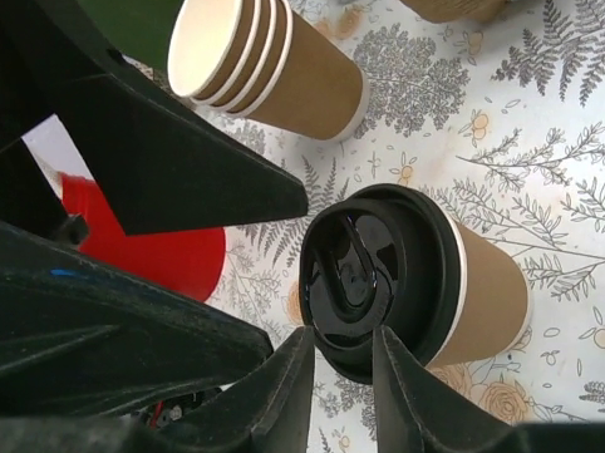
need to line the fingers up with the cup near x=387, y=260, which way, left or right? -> right
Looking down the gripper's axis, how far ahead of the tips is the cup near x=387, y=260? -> ~4.6 centimetres
